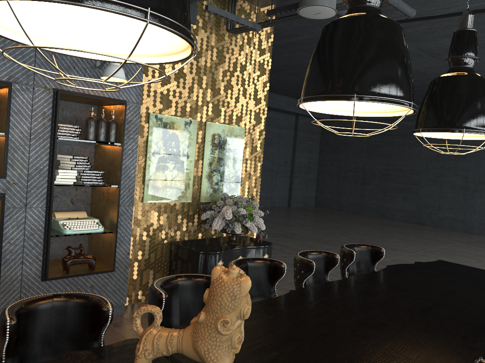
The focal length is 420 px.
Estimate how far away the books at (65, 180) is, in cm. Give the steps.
Edge pixels: (55, 179), (76, 180)
Physical size ≈ 21.1 cm
Size in the image = √((76 - 55)² + (180 - 179)²) = 21 px
Depth = focal length · physical size / size in the image = 420 · 21.1 / 21 = 422.0 cm
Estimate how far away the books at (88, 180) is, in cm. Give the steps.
Edge pixels: (76, 179), (104, 179)
Physical size ≈ 28.8 cm
Size in the image = 104 - 76 = 28 px
Depth = focal length · physical size / size in the image = 420 · 28.8 / 28 = 432.0 cm
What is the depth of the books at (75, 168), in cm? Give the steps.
Edge pixels: (58, 167), (91, 167)
Physical size ≈ 34.2 cm
Size in the image = 91 - 58 = 33 px
Depth = focal length · physical size / size in the image = 420 · 34.2 / 33 = 435.3 cm
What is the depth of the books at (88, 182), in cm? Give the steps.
Edge pixels: (75, 182), (105, 183)
Physical size ≈ 31.7 cm
Size in the image = √((105 - 75)² + (183 - 182)²) = 30 px
Depth = focal length · physical size / size in the image = 420 · 31.7 / 30 = 443.8 cm
